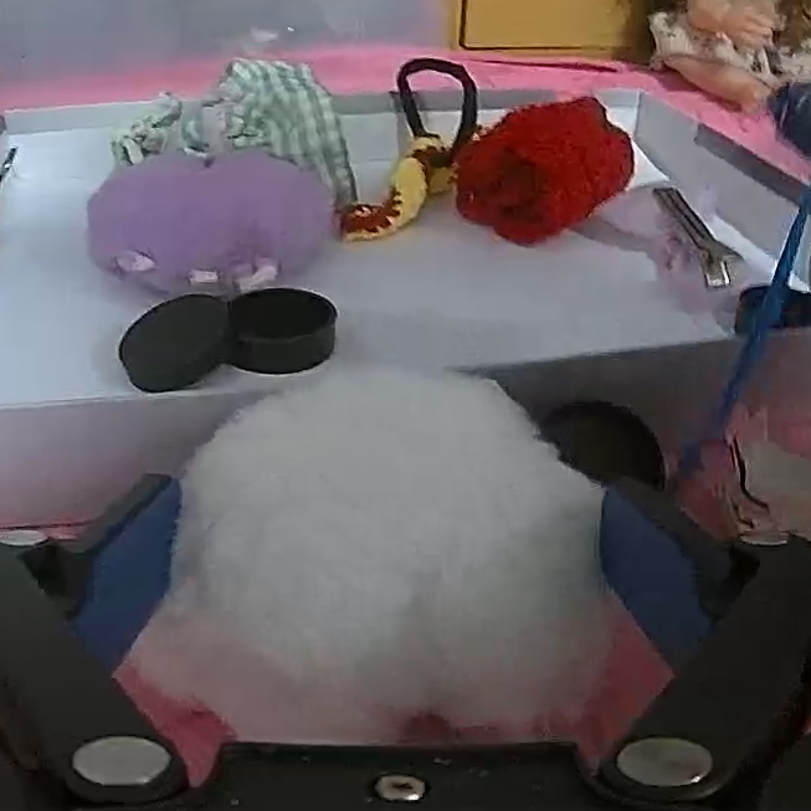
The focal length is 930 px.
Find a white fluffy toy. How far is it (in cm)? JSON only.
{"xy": [385, 548], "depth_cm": 13.1}
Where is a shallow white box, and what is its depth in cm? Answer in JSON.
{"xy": [5, 407], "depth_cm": 17.8}
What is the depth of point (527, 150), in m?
0.327
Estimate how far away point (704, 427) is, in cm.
22.7
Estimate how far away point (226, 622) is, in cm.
12.8
